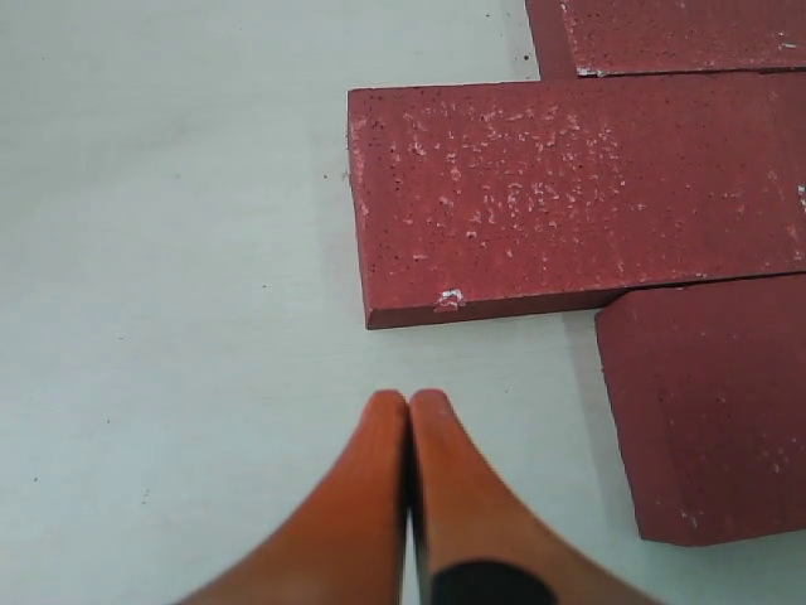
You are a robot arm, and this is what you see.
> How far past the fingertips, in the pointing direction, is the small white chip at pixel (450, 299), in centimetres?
17.3
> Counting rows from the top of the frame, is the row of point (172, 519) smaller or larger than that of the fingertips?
larger
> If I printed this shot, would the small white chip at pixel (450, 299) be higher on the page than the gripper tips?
yes
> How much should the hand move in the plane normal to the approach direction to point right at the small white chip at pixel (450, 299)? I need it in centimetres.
2.2 to the right and 4.4 down
